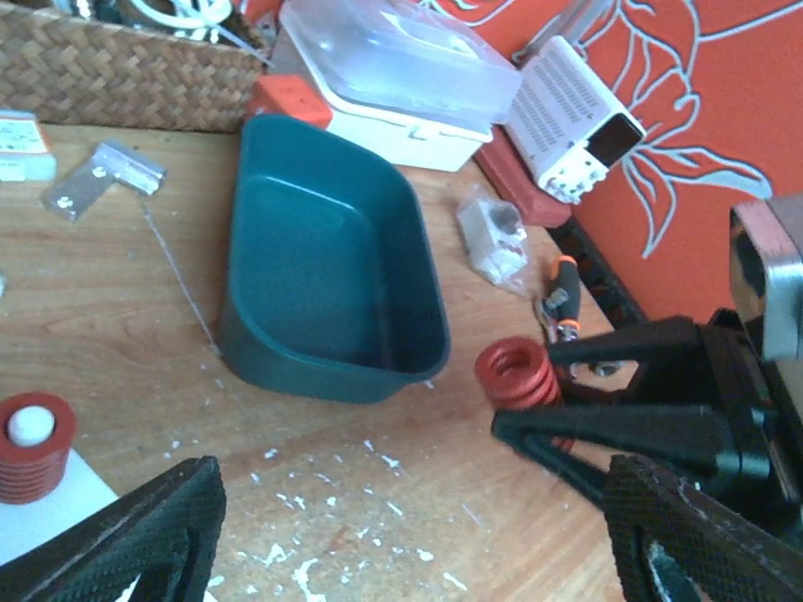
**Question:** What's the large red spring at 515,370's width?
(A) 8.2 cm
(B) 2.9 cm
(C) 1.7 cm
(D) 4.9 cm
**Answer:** B

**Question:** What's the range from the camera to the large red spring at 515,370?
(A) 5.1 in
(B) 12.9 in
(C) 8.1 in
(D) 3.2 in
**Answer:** C

